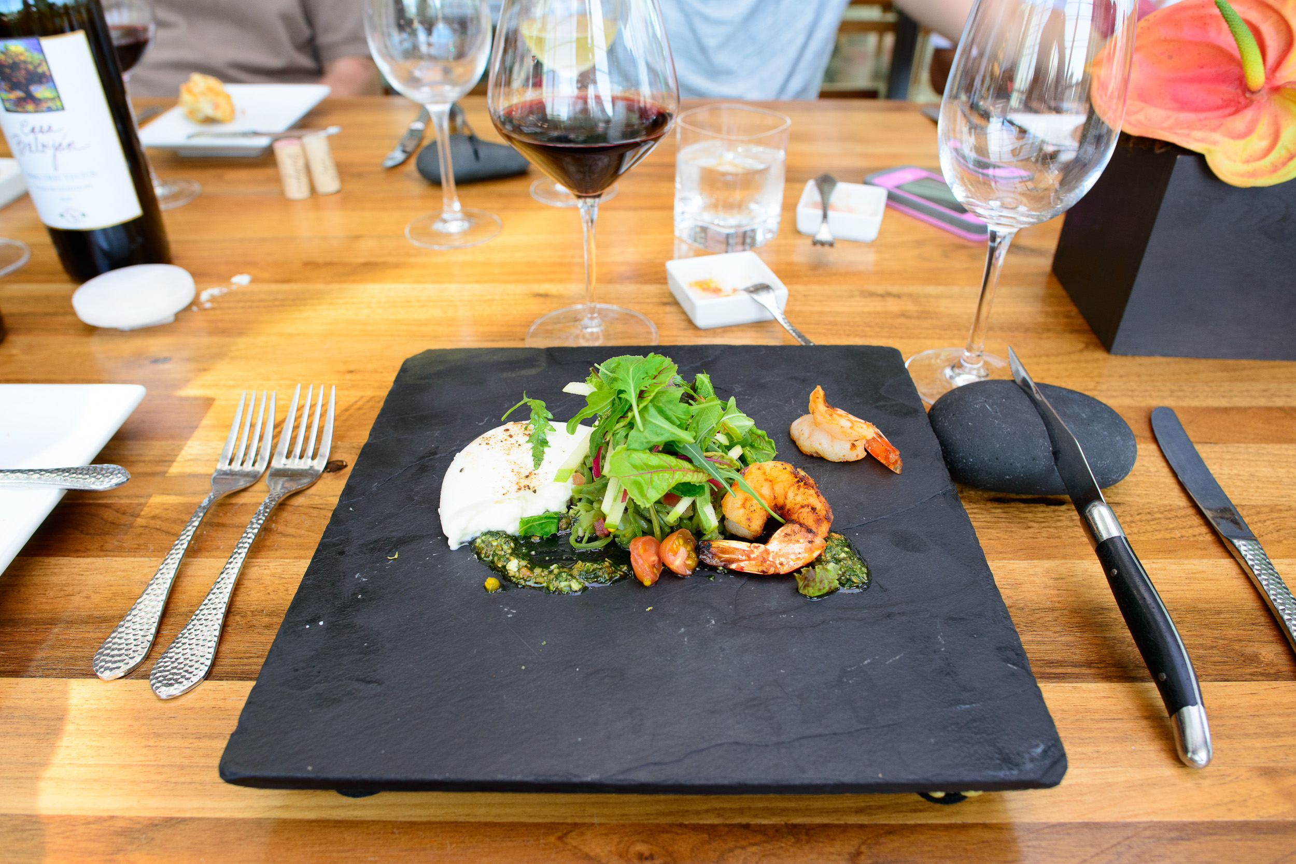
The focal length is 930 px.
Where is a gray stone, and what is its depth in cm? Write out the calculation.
Position in the image: (1022, 437)
Edge pixels: (933, 426), (1136, 447)
Apparent span = sqrt((1136 - 933)^2 + (447 - 426)^2) = 204 px
Physical span ≈ 9.6 cm
Depth = focal length * physical span / apparent span = 930 * 9.6 / 204 = 43.8 cm
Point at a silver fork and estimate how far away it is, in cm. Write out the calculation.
Position in the image: (216, 600)
Edge pixels: (165, 699), (333, 387)
Apparent span = sqrt((333 - 165)^2 + (699 - 387)^2) = 354 px
Physical span ≈ 14.2 cm
Depth = focal length * physical span / apparent span = 930 * 14.2 / 354 = 37.3 cm
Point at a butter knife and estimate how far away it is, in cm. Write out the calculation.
Position in the image: (1129, 586)
Edge pixels: (1009, 348), (1207, 761)
Apparent span = sqrt((1207 - 1009)^2 + (761 - 348)^2) = 458 px
Physical span ≈ 17.3 cm
Depth = focal length * physical span / apparent span = 930 * 17.3 / 458 = 35.1 cm
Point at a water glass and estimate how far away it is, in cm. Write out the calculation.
Position in the image: (730, 176)
Edge pixels: (722, 252), (736, 105)
Apparent span = sqrt((736 - 722)^2 + (252 - 105)^2) = 148 px
Physical span ≈ 10.4 cm
Depth = focal length * physical span / apparent span = 930 * 10.4 / 148 = 65.4 cm
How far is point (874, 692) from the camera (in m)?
0.33
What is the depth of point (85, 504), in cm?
44.7
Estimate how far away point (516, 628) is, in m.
0.35
